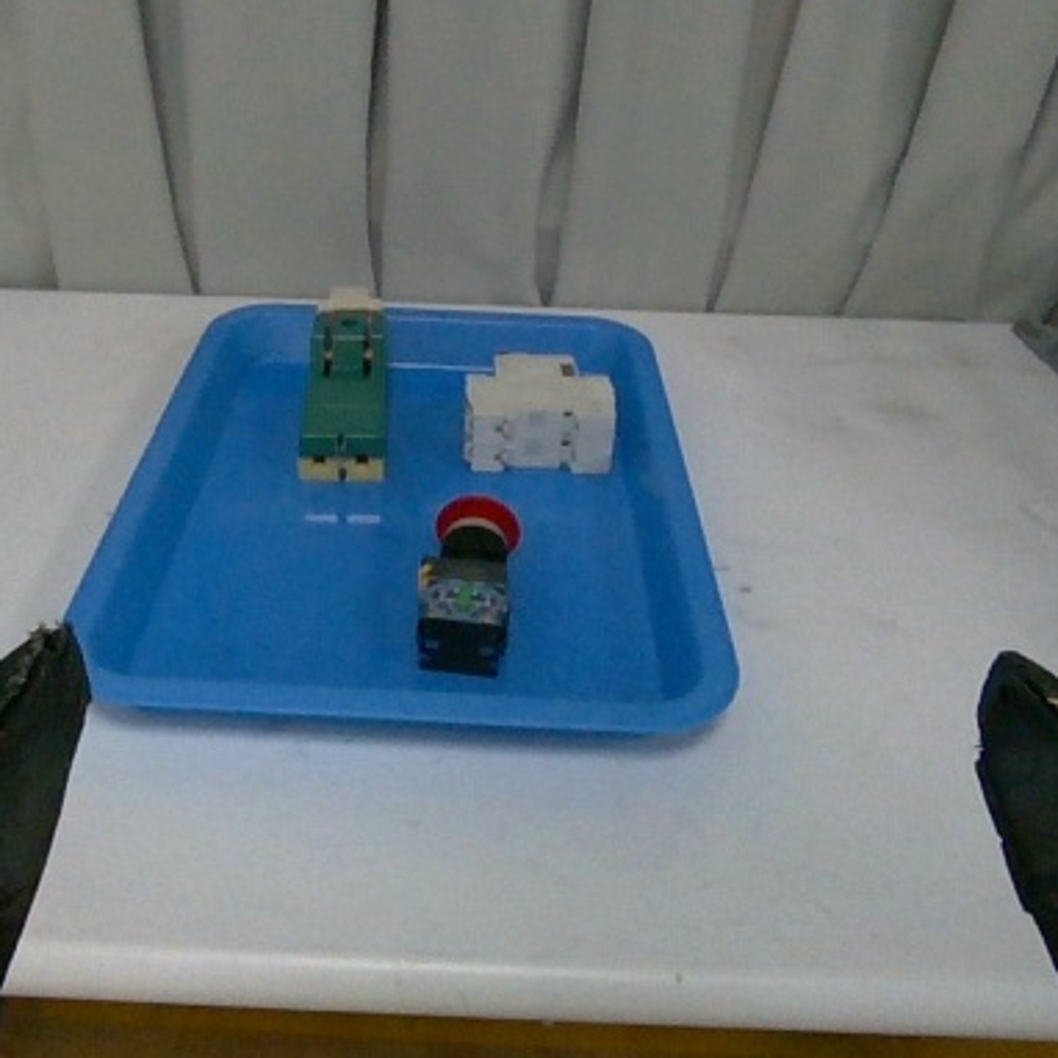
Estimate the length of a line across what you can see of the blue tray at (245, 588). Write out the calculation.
Physical size ≈ 26.0 cm
Edges: (124, 499), (702, 531)
Size in pixels = √((702 - 124)² + (531 - 499)²) = 579 px
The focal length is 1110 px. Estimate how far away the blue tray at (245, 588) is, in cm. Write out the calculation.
Depth = focal length × physical size / size in pixels = 1110 × 26.0 / 579 = 49.8 cm
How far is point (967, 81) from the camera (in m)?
0.63
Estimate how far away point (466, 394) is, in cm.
58.2
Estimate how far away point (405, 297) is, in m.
0.73
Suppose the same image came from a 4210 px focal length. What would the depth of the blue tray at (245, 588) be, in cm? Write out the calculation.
Depth = focal length × physical size / size in pixels = 4210 × 26.0 / 579 = 189.1 cm
